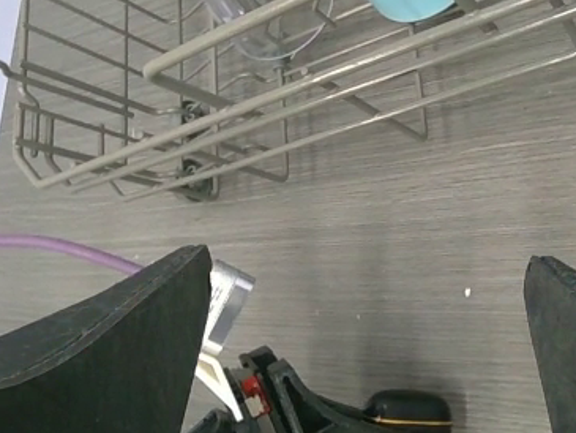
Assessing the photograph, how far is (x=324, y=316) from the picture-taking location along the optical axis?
431 millimetres

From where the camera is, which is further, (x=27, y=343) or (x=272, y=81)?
(x=272, y=81)

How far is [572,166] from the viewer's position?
340 millimetres

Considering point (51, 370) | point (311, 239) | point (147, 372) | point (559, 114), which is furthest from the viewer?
point (311, 239)

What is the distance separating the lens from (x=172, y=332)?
0.13 meters

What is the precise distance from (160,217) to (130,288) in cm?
44.1

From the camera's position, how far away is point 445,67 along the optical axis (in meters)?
0.40

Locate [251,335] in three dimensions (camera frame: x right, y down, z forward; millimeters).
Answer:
(-26, 88, 469)

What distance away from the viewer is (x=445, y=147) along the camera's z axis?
1.294 feet

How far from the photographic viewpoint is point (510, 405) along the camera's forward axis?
341mm

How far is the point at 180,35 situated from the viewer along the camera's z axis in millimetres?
567

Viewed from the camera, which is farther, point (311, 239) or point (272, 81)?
point (272, 81)

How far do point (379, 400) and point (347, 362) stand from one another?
0.07m

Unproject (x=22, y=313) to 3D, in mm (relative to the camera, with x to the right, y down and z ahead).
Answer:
(-261, 96, 657)

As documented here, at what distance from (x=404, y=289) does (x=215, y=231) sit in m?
0.18

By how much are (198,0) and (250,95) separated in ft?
0.42

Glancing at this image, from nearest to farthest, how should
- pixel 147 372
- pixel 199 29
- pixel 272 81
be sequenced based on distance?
pixel 147 372 < pixel 272 81 < pixel 199 29

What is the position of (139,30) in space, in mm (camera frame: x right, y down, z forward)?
(-143, -181, 623)

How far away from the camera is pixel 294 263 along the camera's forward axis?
1.493 feet

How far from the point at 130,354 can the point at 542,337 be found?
0.09 m

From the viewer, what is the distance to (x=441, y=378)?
0.37 m

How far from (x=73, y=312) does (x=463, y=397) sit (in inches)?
11.82
